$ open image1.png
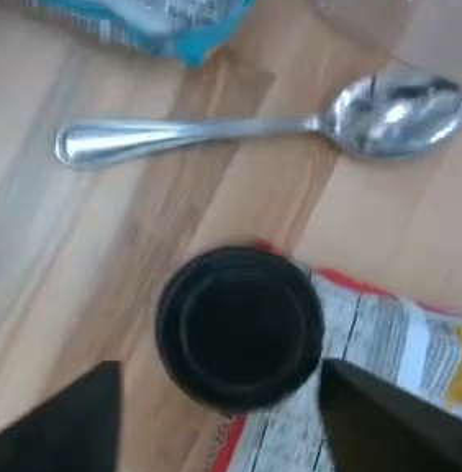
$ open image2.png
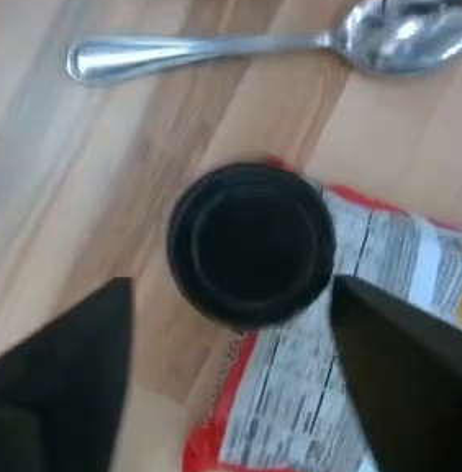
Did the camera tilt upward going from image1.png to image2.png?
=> no
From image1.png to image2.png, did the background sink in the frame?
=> no
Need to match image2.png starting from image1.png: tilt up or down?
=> down
